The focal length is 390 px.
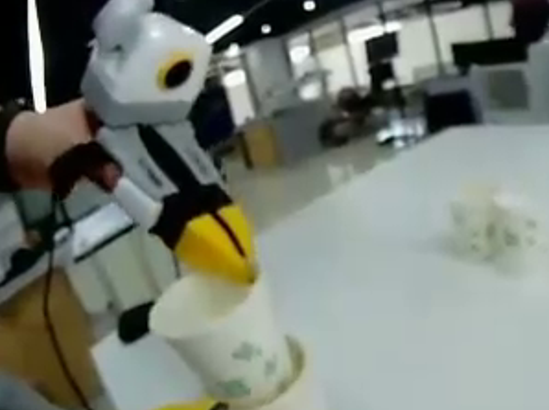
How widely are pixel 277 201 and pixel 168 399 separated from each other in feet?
12.203

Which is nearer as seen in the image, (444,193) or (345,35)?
(444,193)

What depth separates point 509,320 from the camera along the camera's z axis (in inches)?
11.68

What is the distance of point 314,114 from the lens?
202.61 inches

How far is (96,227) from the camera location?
72.2cm

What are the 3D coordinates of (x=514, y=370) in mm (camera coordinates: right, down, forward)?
(179, 131, 241)

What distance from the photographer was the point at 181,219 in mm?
223

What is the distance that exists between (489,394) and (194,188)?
0.254 m

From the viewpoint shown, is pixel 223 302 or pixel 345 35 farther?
pixel 345 35

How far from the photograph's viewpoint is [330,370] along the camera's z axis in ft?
1.111

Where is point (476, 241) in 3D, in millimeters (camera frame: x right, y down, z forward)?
(227, 41, 399)

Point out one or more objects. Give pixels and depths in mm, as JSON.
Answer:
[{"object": "white table", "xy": [546, 398], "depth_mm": 203}]

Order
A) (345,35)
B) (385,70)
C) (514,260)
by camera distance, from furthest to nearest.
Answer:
1. (345,35)
2. (385,70)
3. (514,260)

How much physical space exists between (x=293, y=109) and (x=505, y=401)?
5095 mm

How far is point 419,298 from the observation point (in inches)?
15.38

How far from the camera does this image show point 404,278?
44.0 centimetres

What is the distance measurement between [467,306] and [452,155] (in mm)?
634

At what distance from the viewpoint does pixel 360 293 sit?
17.64 inches
